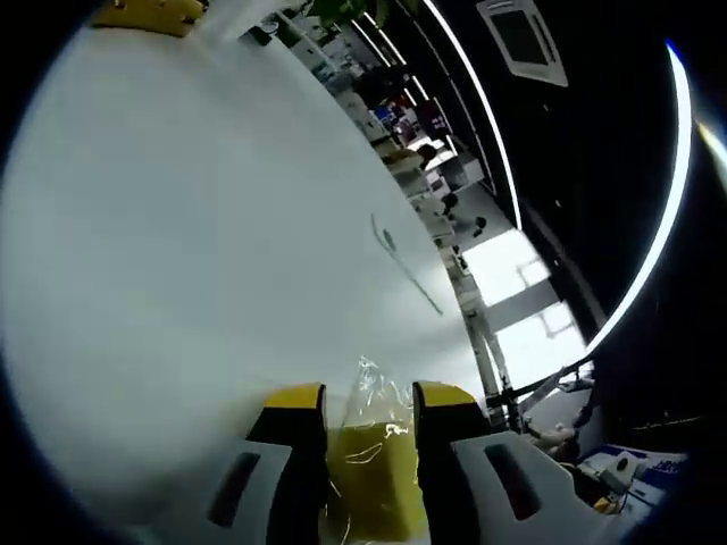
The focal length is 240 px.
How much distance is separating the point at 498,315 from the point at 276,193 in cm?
537.3

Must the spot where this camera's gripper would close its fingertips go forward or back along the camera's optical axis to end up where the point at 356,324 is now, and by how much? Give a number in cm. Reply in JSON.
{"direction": "forward", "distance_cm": 6.4}

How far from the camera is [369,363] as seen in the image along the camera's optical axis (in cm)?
17.9

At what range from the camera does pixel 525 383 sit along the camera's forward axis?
141.23 inches

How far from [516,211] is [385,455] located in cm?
587.7

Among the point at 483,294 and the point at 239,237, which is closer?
the point at 239,237

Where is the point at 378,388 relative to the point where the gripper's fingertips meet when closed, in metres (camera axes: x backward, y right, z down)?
(-0.049, 0.011, 0.041)

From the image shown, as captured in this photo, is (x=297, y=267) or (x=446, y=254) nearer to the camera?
(x=297, y=267)

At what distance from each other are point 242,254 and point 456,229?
11.704ft

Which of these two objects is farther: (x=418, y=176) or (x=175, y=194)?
(x=418, y=176)

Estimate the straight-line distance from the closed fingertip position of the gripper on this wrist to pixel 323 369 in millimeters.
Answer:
26

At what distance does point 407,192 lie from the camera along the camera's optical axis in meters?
2.51

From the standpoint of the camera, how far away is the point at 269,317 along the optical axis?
0.12 metres

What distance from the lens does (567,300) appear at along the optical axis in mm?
3769

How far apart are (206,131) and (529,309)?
5.53m

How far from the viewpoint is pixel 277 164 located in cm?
18.5

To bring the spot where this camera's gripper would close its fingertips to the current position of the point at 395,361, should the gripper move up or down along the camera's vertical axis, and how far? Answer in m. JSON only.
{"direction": "down", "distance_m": 0.036}

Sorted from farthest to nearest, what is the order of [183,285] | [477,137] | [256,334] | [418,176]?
[477,137] → [418,176] → [256,334] → [183,285]

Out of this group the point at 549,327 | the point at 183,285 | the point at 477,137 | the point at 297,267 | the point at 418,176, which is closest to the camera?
the point at 183,285

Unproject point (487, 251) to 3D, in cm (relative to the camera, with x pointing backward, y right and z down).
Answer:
(-539.1, 294.0, -51.5)

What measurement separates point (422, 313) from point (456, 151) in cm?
732.7

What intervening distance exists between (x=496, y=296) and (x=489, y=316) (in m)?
0.48

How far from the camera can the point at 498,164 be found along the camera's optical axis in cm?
477.2

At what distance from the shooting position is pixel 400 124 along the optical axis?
111.38 inches

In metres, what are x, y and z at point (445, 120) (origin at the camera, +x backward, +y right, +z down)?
(-2.717, 1.070, -2.087)

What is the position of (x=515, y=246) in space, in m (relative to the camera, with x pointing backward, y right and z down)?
(-5.058, 3.575, -0.620)

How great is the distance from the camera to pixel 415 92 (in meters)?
4.79
